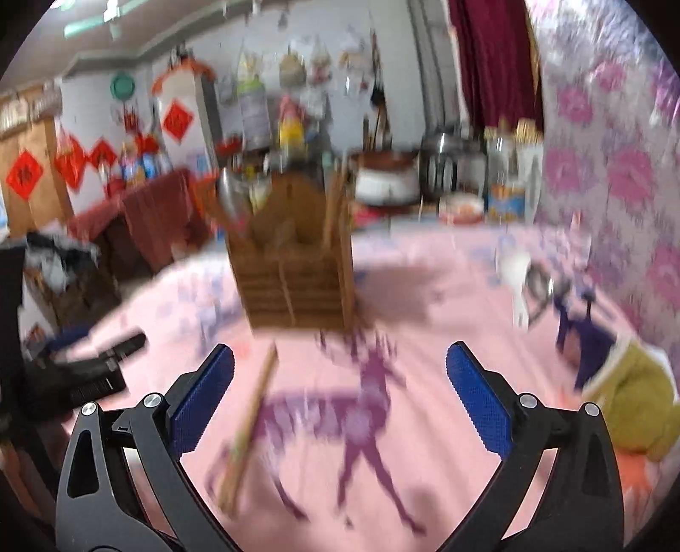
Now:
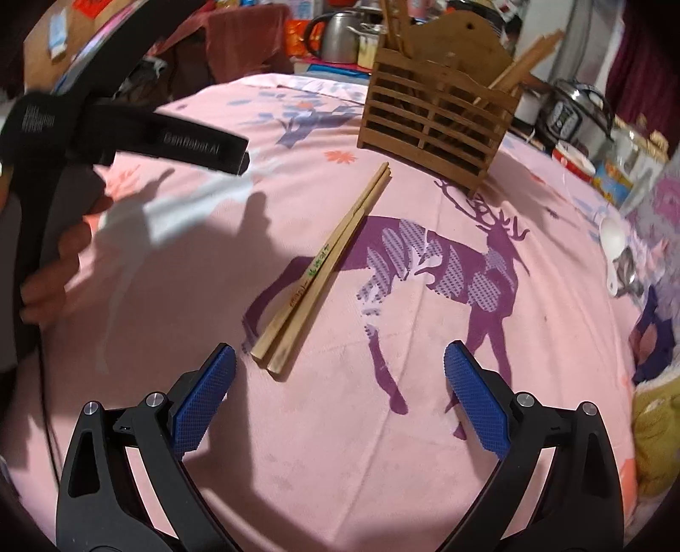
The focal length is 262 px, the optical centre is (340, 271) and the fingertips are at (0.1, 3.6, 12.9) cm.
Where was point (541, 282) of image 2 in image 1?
[418, 386]
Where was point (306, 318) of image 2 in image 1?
[237, 482]
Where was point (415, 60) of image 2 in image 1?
[261, 249]
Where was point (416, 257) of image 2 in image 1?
[300, 423]
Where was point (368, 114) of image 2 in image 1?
[247, 304]
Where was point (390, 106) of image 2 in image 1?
[259, 292]
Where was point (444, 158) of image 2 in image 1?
[314, 315]
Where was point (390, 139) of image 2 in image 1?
[270, 318]
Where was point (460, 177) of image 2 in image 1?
[332, 322]
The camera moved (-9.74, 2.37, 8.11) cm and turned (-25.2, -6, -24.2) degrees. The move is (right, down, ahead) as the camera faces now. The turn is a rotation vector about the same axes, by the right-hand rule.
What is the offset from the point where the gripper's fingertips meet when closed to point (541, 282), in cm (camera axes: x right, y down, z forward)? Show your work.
Same point in image 1: (418, 386)
Lens distortion: too large to triangulate
Depth by eye ≈ 17.3 cm
Right of the camera ≈ 16.9 cm
Down from the camera ≈ 1.0 cm
From the fingertips = (right, down, depth) - fingertips = (16.9, 1.0, 17.3) - (0.1, 3.6, 12.9) = (16.8, -2.6, 4.4) cm
Would closing now pinch that exact spot? no
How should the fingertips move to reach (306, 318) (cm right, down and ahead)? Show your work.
Same point in image 1: (237, 482)
Lens distortion: too large to triangulate
Depth by eye ≈ 13.0 cm
Right of the camera = (x - centre x) · depth / focal length = (306 - 340) · 13.0 / 262 = -1.7 cm
Down from the camera = (y - centre y) · depth / focal length = (318 - 271) · 13.0 / 262 = 2.3 cm
From the fingertips = (right, down, depth) - fingertips = (-1.7, 2.3, 13.0) - (0.1, 3.6, 12.9) = (-1.8, -1.3, 0.1) cm
Would closing now pinch that exact spot? maybe
